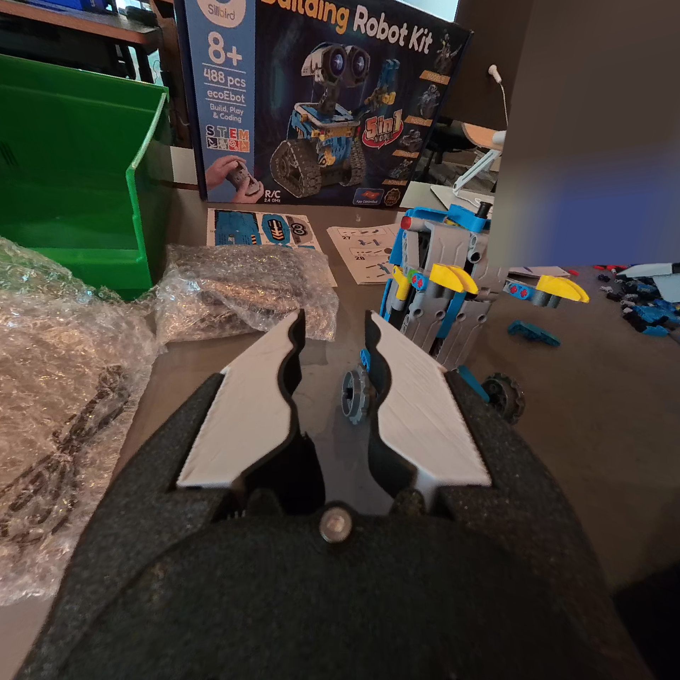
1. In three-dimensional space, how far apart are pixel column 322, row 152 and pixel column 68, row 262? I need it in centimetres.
32.4 centimetres.
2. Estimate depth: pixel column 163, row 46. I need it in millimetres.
1430 millimetres.
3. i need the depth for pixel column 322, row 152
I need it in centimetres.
38.6 centimetres.
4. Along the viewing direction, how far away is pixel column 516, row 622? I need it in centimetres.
4.1 centimetres.
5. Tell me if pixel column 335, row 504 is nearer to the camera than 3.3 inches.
Nope.
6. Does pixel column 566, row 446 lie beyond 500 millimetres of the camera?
Nope.
